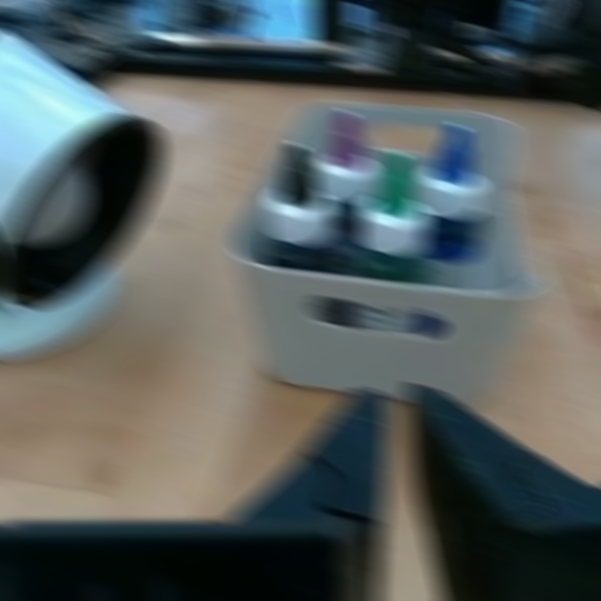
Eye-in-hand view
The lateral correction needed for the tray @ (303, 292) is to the left.
